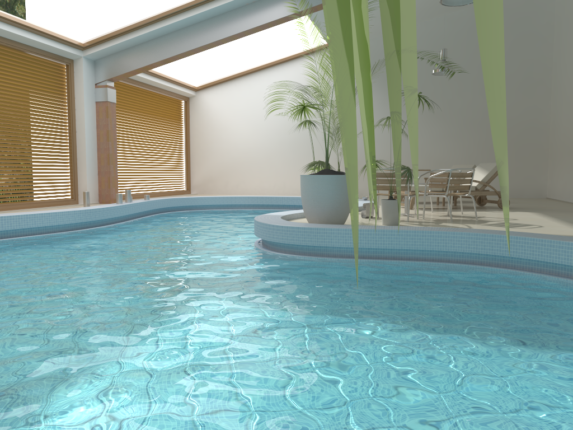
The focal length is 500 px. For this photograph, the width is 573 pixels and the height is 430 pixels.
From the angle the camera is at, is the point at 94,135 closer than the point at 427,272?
No

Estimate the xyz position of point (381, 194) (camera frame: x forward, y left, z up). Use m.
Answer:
(7.15, -1.37, 0.29)

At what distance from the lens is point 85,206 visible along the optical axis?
929 centimetres

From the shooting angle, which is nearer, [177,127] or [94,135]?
[94,135]

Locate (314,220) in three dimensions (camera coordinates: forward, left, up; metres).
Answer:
(6.00, -0.34, -0.07)

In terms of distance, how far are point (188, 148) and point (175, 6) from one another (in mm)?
6232

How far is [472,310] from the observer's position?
3.36 meters

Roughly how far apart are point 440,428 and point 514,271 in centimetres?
328

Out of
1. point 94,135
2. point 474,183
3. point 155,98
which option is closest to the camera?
point 474,183

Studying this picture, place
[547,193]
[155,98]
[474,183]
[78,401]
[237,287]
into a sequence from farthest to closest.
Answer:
[155,98], [547,193], [474,183], [237,287], [78,401]

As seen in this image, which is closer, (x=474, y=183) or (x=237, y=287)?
(x=237, y=287)

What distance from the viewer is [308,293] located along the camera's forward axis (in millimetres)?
3824

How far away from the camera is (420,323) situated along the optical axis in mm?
3068

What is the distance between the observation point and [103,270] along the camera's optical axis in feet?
15.5

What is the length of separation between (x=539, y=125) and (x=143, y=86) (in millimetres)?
10377

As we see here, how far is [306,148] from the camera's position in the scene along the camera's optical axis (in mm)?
14606

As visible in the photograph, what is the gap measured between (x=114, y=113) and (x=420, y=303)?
30.0 ft

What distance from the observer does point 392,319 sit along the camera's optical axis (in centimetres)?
315

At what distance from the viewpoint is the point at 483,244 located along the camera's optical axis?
4.88m

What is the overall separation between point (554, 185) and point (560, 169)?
0.67 m

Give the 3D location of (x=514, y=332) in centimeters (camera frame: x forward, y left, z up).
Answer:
(290, -133, -68)

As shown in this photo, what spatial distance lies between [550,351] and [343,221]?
359 cm

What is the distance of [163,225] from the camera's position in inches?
344
